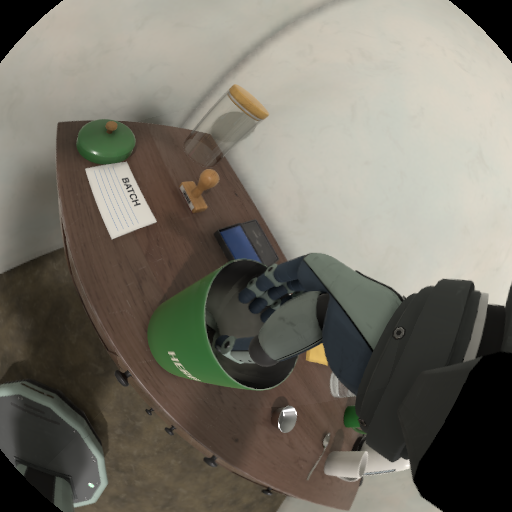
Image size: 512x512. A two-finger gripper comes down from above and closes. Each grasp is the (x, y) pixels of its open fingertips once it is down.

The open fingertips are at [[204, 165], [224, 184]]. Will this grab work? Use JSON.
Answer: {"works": false, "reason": "misses"}

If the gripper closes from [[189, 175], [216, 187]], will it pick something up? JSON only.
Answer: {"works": true}

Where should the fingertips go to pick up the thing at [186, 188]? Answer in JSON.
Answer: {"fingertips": [[195, 174], [212, 196]]}

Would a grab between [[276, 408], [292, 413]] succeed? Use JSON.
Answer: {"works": false, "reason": "finger_hits_object"}

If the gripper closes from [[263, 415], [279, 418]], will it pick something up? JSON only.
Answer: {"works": true}

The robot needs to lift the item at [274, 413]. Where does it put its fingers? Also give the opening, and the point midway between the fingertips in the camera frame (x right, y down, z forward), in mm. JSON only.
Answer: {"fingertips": [[262, 413], [281, 418]], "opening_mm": 53, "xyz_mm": [27, 267, 244]}

